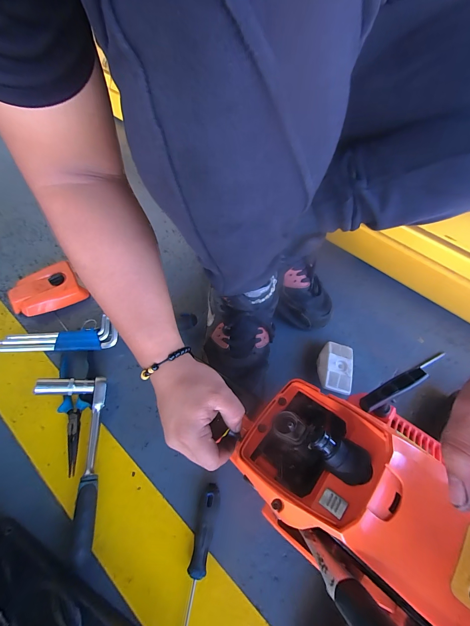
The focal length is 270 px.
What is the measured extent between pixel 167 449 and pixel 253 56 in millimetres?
460

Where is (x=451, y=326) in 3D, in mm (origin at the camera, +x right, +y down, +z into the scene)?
(416, 26, 516)

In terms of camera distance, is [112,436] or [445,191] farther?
[112,436]

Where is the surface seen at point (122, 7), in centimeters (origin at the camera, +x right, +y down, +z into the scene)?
(-4.5, -12.2, 10.7)

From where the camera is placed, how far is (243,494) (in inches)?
15.69

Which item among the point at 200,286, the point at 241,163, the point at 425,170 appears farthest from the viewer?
the point at 200,286

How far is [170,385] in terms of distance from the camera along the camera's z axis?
0.959ft

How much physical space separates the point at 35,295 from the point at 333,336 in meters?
0.56

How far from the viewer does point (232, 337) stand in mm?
419

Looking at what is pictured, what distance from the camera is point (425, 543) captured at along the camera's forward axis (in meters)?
0.20

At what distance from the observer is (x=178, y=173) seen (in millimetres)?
163

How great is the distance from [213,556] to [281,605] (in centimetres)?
9.7

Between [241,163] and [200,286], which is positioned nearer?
[241,163]

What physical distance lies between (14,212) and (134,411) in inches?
22.87

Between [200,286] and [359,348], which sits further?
[200,286]

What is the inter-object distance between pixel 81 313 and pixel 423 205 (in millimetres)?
588

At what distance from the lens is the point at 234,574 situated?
34.7cm

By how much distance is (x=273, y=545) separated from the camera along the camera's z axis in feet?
1.20

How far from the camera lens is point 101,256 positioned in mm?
280

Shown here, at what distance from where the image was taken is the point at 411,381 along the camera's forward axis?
0.929ft

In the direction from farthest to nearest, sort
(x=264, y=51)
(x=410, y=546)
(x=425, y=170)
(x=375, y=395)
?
(x=425, y=170), (x=375, y=395), (x=410, y=546), (x=264, y=51)

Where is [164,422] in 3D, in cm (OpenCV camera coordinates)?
(-7.6, 11.8, 29.1)

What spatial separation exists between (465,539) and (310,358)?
31.3 centimetres
